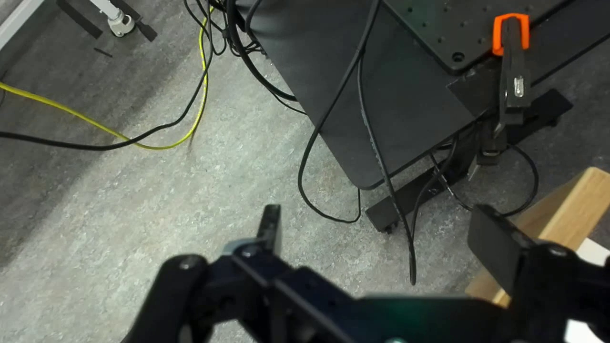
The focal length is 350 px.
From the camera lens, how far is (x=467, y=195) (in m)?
0.99

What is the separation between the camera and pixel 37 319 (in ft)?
4.48

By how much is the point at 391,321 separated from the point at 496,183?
40.68 inches

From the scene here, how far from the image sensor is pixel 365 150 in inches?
13.76

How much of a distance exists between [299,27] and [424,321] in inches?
15.56

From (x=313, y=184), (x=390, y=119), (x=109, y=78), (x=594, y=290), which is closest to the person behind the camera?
(x=594, y=290)

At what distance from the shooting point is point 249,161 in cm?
128.4

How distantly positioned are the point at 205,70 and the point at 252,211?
0.68 meters

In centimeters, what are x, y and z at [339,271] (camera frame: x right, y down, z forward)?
(9.9, 30.1, 105.3)

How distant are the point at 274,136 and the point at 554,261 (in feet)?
3.94

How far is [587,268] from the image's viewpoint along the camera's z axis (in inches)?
4.46

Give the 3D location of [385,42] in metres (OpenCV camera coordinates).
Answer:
(0.085, -0.140, 0.377)

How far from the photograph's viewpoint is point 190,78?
1512 mm

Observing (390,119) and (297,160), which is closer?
(390,119)

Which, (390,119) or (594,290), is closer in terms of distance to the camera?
(594,290)

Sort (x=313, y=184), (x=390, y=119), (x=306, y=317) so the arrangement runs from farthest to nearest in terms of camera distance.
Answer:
(x=313, y=184) > (x=390, y=119) > (x=306, y=317)

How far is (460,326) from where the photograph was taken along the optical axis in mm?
86

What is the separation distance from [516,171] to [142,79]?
1.53 metres

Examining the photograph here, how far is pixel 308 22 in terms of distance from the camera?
1.370ft

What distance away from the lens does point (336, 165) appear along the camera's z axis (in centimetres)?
116.1

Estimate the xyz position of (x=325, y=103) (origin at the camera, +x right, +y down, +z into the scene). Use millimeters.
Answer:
(21, -74, 380)

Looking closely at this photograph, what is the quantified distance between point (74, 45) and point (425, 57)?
2.06 m

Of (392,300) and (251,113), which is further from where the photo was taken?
(251,113)
